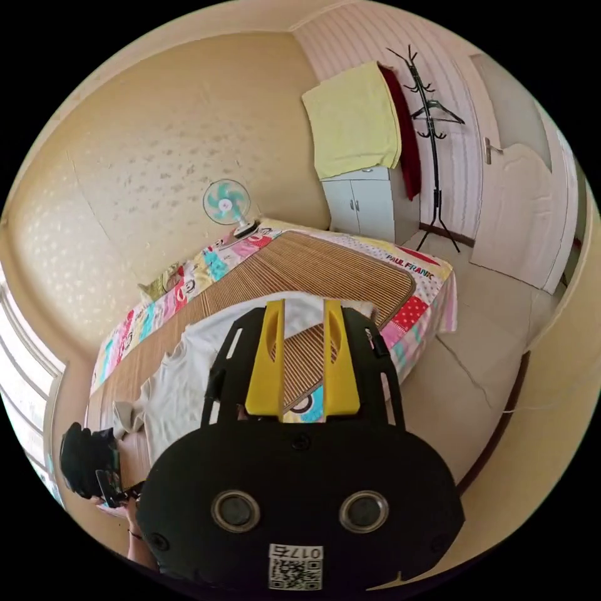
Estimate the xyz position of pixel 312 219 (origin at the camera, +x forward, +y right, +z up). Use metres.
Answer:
(2.081, 0.147, 1.107)

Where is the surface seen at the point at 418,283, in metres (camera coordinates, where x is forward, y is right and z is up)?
(0.497, 0.385, 0.074)

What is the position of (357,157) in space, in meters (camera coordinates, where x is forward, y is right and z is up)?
(1.212, 0.522, 1.357)

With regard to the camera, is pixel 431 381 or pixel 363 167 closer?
pixel 431 381

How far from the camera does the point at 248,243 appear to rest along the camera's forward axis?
125.1cm

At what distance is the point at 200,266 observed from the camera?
1.365m

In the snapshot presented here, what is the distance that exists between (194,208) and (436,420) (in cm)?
250.9

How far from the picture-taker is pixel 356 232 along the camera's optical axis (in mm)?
1936

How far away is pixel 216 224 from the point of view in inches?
61.79

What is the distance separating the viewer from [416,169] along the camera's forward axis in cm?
119.8

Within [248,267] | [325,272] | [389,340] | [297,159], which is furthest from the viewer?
[297,159]

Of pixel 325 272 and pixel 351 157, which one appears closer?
pixel 325 272

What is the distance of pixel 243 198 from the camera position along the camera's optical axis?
1312 mm

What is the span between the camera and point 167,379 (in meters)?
0.581

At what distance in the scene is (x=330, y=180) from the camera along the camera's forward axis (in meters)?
1.676

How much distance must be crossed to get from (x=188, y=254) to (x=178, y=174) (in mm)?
820

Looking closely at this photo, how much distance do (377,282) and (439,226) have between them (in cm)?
186.5

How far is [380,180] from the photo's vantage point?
4.047ft

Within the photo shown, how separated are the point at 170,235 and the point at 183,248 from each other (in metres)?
0.190

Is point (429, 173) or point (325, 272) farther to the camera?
point (429, 173)

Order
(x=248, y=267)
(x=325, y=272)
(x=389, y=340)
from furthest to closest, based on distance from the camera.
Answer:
(x=248, y=267) → (x=325, y=272) → (x=389, y=340)

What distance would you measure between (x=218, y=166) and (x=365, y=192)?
1.469 meters

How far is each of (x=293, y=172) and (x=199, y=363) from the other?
2063mm
